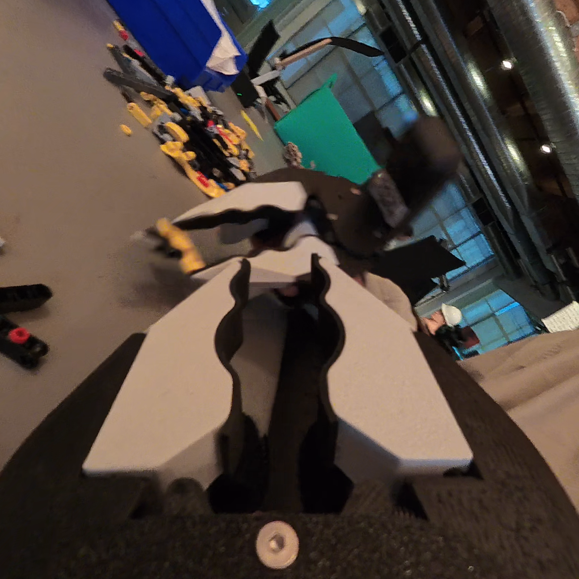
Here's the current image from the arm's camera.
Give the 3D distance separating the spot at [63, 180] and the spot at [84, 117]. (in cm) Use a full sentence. The segment joining the spot at [63, 180] and the spot at [84, 117] has a length of 9.0 cm.
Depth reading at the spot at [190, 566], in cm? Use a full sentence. Looking through the camera, the spot at [190, 566] is about 4.7 cm away.
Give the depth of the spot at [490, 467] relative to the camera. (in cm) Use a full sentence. Seen from the camera, the spot at [490, 467] lies at a depth of 6.3 cm.
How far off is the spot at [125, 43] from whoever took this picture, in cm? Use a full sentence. The spot at [125, 43] has a depth from the camera of 44.3 cm.
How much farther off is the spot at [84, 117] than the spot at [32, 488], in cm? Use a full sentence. Taking the spot at [32, 488] as the reference, the spot at [84, 117] is farther away by 20.8 cm.
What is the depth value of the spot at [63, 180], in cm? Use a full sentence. From the lens, the spot at [63, 180] is about 20.7 cm away.
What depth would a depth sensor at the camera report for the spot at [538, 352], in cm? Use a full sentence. Along the camera's viewing axis, the spot at [538, 352] is 40.6 cm out.
